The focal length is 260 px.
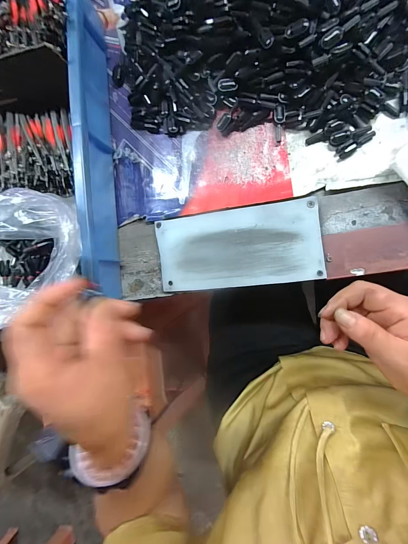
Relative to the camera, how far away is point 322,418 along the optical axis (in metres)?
0.28

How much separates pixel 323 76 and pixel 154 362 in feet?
1.91

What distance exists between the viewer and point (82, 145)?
293 mm

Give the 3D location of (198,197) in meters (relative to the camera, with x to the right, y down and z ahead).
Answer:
(-0.005, -0.097, 0.332)

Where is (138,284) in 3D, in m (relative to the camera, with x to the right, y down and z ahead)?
(-0.085, 0.015, 0.362)

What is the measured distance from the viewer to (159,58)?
314 mm

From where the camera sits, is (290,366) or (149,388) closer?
(290,366)

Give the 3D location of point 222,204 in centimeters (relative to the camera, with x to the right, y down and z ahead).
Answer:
(2.4, -8.5, 32.0)

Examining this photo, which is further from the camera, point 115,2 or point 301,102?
point 115,2

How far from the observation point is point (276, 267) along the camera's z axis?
11.90 inches

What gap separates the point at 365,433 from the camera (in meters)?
0.26

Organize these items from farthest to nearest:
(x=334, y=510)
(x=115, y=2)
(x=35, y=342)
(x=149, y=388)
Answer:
(x=149, y=388) → (x=115, y=2) → (x=334, y=510) → (x=35, y=342)

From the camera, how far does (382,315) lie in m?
0.22

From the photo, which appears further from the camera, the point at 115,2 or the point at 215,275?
the point at 115,2

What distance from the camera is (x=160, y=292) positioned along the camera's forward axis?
13.88 inches

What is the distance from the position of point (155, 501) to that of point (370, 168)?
0.43m

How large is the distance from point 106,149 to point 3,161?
124 mm

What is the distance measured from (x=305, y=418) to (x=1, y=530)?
173.1 cm

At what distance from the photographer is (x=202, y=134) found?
1.086 feet

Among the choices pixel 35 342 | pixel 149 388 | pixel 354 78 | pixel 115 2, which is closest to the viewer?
pixel 35 342

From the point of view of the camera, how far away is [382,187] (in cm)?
27.4

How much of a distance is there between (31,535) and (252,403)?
1.57 meters

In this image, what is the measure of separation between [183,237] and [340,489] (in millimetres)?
290
